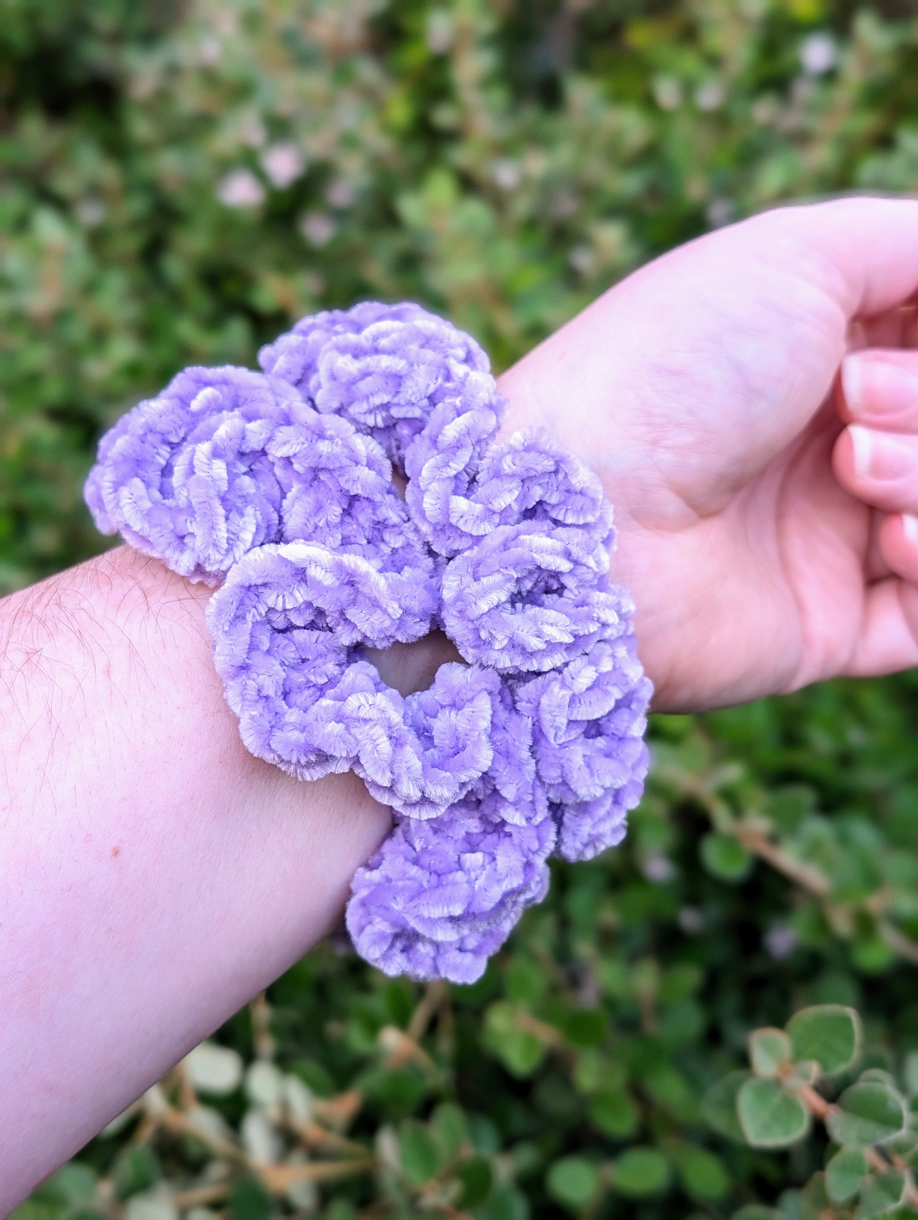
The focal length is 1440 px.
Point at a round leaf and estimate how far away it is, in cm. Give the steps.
Location: (825, 1036)
Opposite edges: (788, 1024), (858, 1046)
Size in the image = √((858 − 788)² + (1046 − 1024)²) = 73 px
Real size ≈ 1.8 cm
Distance = focal length × real size / size in the image = 1440 × 1.8 / 73 = 35.5 cm
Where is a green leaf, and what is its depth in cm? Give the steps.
Location: (867, 1115)
Opposite edges: (829, 1129), (904, 1102)
Size in the image = √((904 − 829)² + (1129 − 1102)²) = 80 px
Real size ≈ 1.9 cm
Distance = focal length × real size / size in the image = 1440 × 1.9 / 80 = 34.2 cm
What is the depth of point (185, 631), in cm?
37.6
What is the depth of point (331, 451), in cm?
37.0
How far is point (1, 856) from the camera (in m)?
0.344
